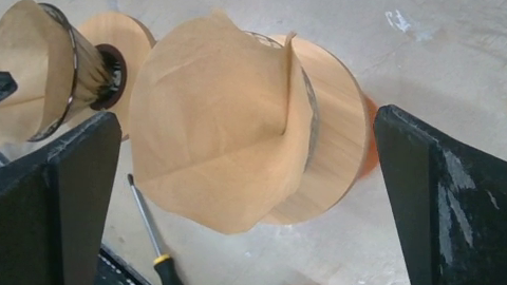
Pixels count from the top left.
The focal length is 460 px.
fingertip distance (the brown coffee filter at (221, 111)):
0.073 metres
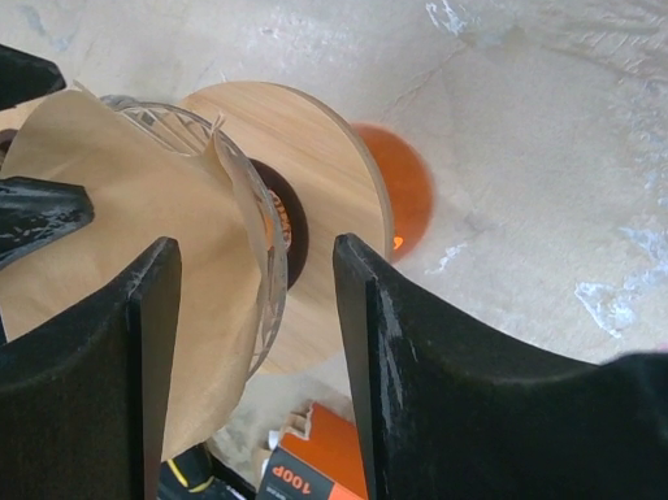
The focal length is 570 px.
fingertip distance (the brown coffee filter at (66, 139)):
0.084 metres
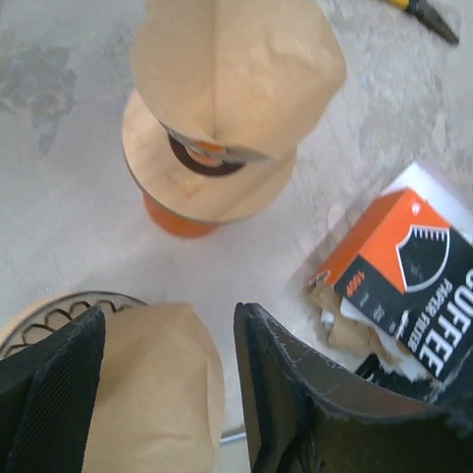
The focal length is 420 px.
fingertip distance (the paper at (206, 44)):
0.149 metres
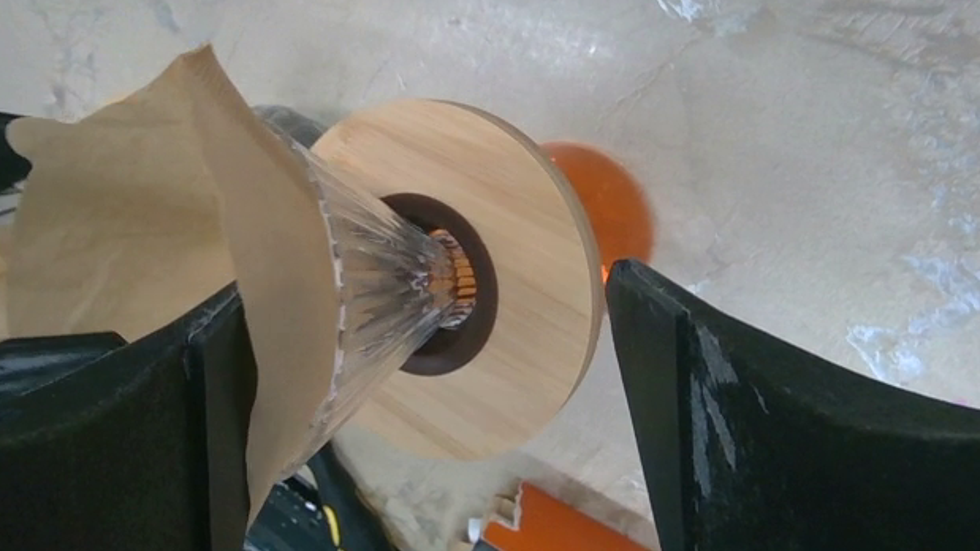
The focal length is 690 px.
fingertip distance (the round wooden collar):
0.080 metres
